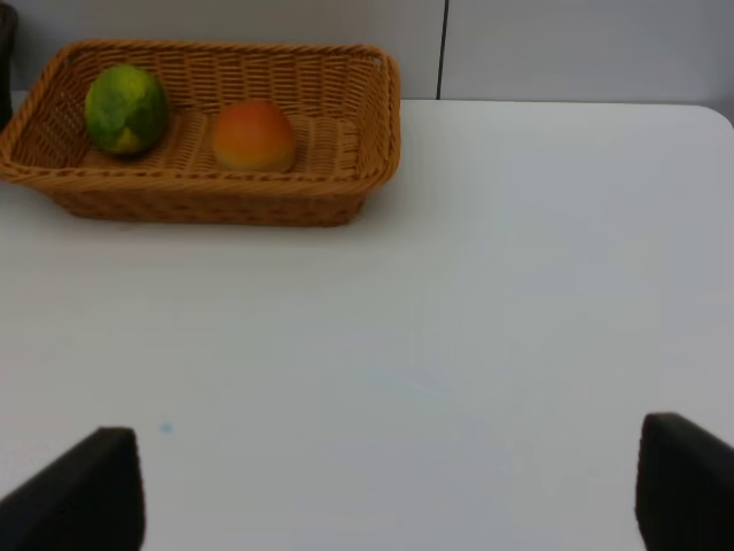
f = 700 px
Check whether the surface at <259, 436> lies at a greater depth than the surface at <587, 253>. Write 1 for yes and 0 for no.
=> 0
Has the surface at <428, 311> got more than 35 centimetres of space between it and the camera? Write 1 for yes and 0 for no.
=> 1
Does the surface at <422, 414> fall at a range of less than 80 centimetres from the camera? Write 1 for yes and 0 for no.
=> 1
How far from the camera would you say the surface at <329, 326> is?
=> approximately 49.6 centimetres
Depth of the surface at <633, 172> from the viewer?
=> approximately 63.0 centimetres
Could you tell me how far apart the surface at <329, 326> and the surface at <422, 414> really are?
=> approximately 9.5 centimetres
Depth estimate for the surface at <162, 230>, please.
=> approximately 55.7 centimetres
